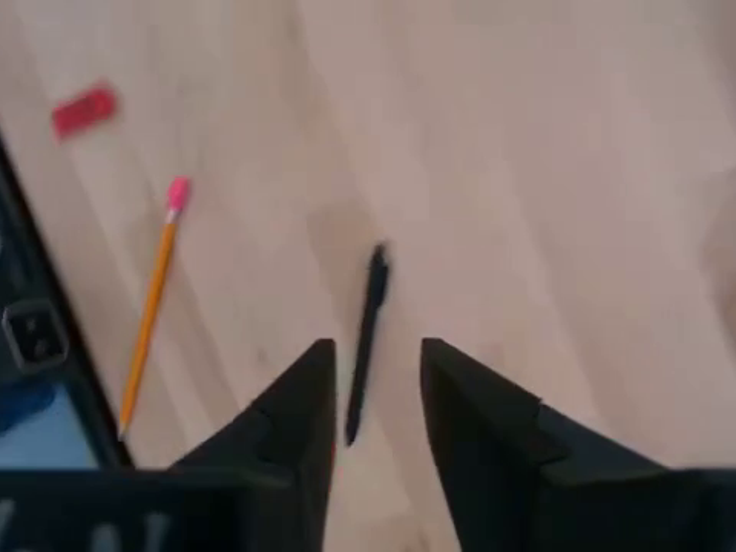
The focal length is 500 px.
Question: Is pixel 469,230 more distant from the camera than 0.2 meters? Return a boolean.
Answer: true

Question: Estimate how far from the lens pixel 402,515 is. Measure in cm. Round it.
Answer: 36 centimeters

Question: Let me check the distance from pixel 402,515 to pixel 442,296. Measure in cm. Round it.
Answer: 16 centimeters

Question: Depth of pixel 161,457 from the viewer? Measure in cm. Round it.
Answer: 37 centimeters

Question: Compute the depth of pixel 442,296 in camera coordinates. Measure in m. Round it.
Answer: 0.35 meters

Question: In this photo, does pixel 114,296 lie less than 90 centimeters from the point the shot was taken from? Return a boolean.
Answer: true

